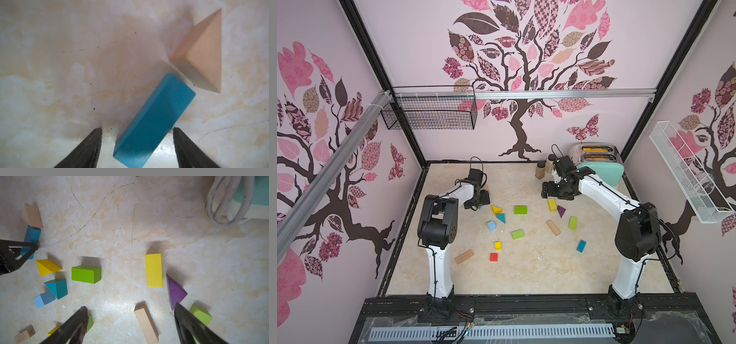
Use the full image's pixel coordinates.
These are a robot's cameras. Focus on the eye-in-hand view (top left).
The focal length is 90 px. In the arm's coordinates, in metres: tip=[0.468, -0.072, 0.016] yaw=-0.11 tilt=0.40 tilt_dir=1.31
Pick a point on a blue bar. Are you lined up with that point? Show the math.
Blue bar: at (157, 113)
Spot straight below the gripper: (135, 133)
Error right in the image ≈ 0.020 m
Error up in the image ≈ 0.023 m
Image right, in the arm's axes = (cos(yaw), sin(yaw)) = (cos(-0.11), sin(-0.11)) = (0.994, -0.110)
Image up, in the arm's axes = (-sin(yaw), cos(yaw)) = (0.110, 0.994)
Move = error right × image right + error up × image up = 0.020 × (0.994, -0.110) + 0.023 × (0.110, 0.994) = (0.022, 0.021) m
Target = tip + move = (0.468, -0.072) + (0.022, 0.021) = (0.490, -0.051) m
Length of the move = √(0.022² + 0.021²) = 0.030 m
Lined up (within 0.02 m)? 0.030 ≥ 0.02, so no
